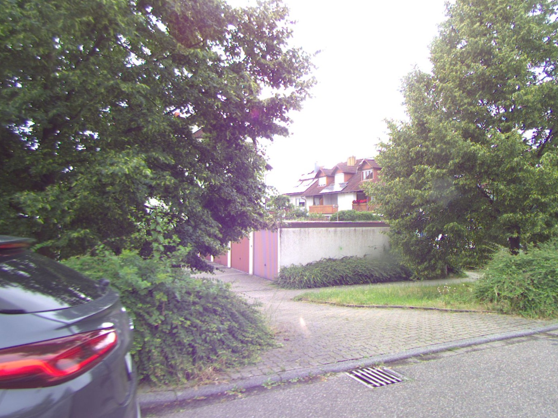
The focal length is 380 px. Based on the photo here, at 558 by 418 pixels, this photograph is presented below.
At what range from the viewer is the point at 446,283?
14623 millimetres

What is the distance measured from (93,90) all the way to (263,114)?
2284 millimetres

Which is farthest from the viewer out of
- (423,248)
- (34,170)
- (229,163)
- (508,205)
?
(423,248)

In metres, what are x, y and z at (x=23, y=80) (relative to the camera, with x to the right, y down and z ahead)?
(-3.53, -1.71, 5.29)

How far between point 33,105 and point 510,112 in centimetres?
1064

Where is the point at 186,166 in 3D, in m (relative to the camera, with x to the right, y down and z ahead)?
(-1.42, -0.63, 5.87)

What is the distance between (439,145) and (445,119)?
0.72 metres

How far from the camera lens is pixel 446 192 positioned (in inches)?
407

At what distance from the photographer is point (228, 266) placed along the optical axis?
19.7 metres

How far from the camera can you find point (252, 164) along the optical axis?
27.8 feet

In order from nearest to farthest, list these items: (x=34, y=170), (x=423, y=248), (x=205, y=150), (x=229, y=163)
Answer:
(x=34, y=170) < (x=205, y=150) < (x=229, y=163) < (x=423, y=248)

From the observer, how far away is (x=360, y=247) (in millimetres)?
17589

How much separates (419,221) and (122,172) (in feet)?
32.1

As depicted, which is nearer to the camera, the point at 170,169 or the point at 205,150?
the point at 170,169

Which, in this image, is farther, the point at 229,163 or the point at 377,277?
the point at 377,277

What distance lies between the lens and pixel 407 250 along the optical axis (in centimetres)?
1443

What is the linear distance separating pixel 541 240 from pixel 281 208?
3764 centimetres

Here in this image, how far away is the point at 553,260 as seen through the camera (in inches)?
264

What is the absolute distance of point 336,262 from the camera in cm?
1588

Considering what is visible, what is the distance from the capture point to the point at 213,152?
320 inches

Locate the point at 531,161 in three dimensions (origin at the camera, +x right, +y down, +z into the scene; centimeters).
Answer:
(691, -125, 1034)

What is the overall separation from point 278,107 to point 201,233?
86.8 inches

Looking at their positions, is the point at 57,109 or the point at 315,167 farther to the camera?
the point at 315,167
